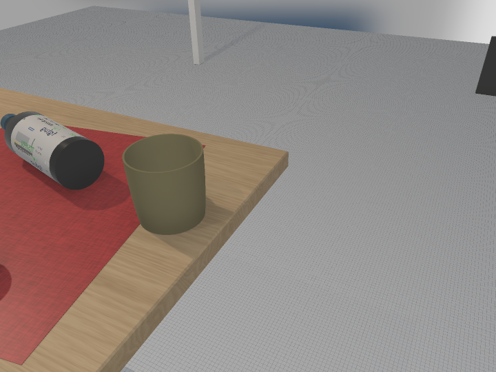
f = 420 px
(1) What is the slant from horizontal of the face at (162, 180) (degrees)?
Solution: 90 deg
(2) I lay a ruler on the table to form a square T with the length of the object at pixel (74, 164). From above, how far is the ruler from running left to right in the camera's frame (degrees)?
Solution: 48 deg
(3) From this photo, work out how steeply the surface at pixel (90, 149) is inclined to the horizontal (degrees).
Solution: 90 deg
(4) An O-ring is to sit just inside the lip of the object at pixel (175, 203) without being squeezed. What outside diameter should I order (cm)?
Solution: 8.5 cm
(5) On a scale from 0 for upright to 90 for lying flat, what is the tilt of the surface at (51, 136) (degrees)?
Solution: 73 deg
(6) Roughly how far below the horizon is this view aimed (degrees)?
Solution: 34 deg
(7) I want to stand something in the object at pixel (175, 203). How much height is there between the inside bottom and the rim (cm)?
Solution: 8.2 cm
